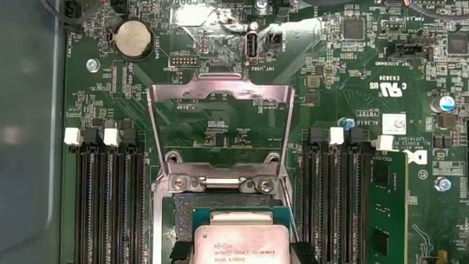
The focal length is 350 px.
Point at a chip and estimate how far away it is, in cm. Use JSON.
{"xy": [459, 39], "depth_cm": 18.9}
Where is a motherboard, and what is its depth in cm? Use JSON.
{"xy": [361, 102], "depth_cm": 19.0}
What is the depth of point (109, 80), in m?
0.193
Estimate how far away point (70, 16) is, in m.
0.188
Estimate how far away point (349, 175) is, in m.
0.185
